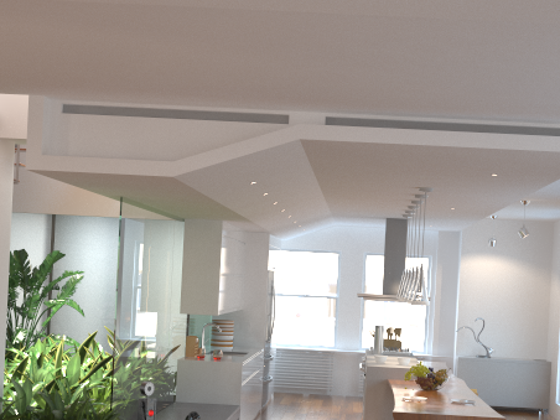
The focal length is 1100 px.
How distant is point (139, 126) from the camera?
6.72 metres

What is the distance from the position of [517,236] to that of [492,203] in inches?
210

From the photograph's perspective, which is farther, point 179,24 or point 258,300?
point 258,300

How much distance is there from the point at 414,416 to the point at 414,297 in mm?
1132

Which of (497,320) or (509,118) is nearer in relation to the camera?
(509,118)

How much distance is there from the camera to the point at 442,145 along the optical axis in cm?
645

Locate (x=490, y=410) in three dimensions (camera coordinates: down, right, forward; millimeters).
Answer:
(1647, 1725, 8865)

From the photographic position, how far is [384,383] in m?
11.4

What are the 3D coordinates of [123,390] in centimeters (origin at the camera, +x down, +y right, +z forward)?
(145, -126, 880)

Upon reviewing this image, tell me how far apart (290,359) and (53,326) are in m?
5.04

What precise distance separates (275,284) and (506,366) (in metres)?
3.42

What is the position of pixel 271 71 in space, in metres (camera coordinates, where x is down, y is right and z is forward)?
(-0.67, -0.04, 5.43)

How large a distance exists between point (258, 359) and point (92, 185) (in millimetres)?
5907

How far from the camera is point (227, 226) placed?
1178cm

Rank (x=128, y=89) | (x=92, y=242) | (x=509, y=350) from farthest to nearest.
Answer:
(x=509, y=350), (x=92, y=242), (x=128, y=89)

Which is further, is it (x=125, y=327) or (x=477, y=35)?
(x=125, y=327)

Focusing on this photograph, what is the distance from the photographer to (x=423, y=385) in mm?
10308

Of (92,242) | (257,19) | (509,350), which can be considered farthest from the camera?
(509,350)

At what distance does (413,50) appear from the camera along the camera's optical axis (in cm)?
475

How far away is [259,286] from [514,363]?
13.0ft

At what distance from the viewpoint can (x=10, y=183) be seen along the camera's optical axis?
794 cm

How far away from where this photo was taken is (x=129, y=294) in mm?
8900

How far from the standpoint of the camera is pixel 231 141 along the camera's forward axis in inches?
263
